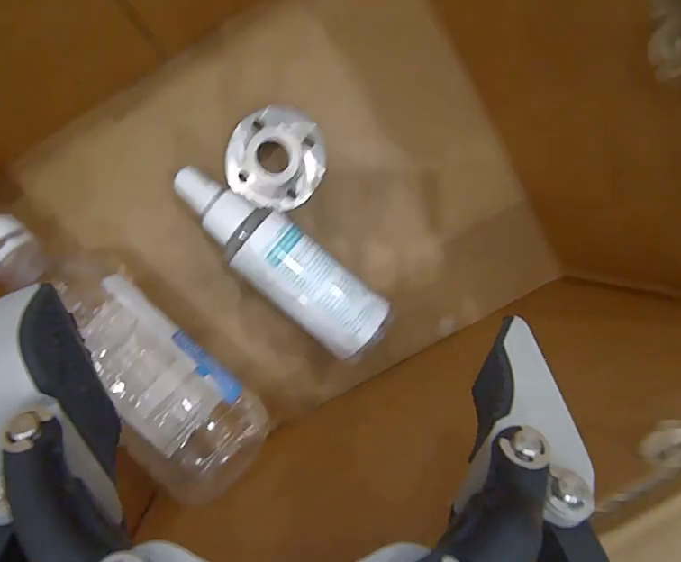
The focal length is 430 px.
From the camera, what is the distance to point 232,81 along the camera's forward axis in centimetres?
23.8

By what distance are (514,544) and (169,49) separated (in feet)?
0.850

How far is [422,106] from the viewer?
25.1cm

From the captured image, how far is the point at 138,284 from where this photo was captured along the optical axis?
0.245 metres

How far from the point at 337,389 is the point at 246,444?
73mm

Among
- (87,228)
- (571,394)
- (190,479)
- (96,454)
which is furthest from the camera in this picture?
(87,228)

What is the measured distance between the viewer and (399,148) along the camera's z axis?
0.253 metres

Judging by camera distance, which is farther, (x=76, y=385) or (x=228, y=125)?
(x=228, y=125)

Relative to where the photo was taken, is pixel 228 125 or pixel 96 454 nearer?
pixel 96 454

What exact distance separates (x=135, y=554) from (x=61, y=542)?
0.014 metres

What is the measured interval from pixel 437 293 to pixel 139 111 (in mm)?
203

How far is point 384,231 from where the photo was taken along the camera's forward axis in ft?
0.847

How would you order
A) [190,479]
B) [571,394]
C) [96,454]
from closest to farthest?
[96,454], [571,394], [190,479]

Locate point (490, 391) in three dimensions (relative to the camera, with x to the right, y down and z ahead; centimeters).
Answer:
(3.6, 2.7, 10.7)

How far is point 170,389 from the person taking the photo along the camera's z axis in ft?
0.653

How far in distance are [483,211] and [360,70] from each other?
0.106 m

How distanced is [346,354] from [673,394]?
0.135 metres

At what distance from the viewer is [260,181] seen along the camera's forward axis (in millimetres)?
234

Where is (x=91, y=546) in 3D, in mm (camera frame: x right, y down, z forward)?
(-39, 42, 60)

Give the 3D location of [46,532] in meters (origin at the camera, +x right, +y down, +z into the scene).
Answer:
(-0.047, 0.040, 0.060)

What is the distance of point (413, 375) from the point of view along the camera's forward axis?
244mm

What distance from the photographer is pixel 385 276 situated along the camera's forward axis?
0.262 m

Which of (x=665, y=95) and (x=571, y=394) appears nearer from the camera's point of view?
(x=665, y=95)
